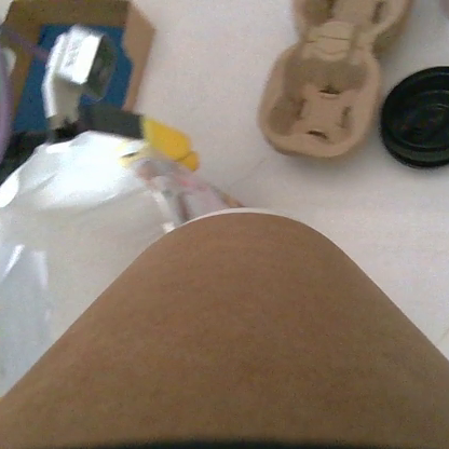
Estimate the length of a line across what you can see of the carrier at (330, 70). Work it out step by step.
Actual size ~ 10.0 cm
Edges: (280, 55), (379, 86)
Apparent size = sqrt((379 - 280)**2 + (86 - 55)**2) = 104 px
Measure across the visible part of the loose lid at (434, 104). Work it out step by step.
Actual size ~ 9.3 cm
Edges: (434, 67), (434, 167)
Apparent size = 167 - 67 = 100 px
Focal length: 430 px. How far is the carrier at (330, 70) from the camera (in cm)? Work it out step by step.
Depth = focal length * actual size / apparent size = 430 * 10.0 / 104 = 41.3 cm
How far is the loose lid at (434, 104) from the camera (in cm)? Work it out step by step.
Depth = focal length * actual size / apparent size = 430 * 9.3 / 100 = 40.0 cm
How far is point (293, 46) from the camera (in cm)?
40.1
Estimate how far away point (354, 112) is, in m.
0.376
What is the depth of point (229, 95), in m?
0.504
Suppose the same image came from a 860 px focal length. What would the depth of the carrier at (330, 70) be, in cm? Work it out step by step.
Depth = focal length * actual size / apparent size = 860 * 10.0 / 104 = 82.7 cm
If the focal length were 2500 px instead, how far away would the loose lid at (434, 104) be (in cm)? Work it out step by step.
Depth = focal length * actual size / apparent size = 2500 * 9.3 / 100 = 232.5 cm
